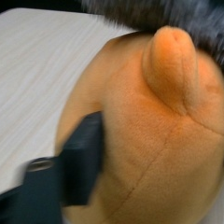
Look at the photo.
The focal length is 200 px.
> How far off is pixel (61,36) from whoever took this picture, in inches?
about 16.0 inches
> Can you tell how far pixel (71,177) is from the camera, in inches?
about 2.8 inches
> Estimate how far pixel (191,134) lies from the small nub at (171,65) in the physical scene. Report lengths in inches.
about 1.0 inches
